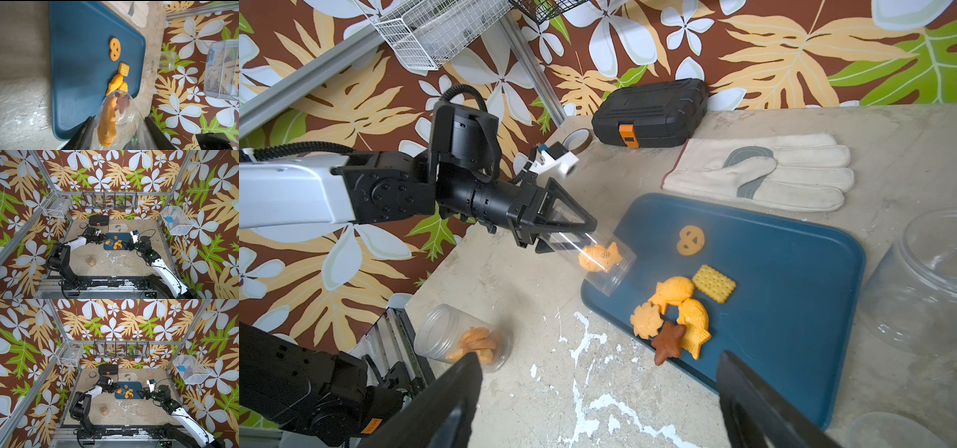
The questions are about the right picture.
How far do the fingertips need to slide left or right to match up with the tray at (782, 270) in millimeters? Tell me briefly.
Around 222 mm to the right.
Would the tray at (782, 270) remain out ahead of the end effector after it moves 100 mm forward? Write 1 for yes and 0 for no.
1
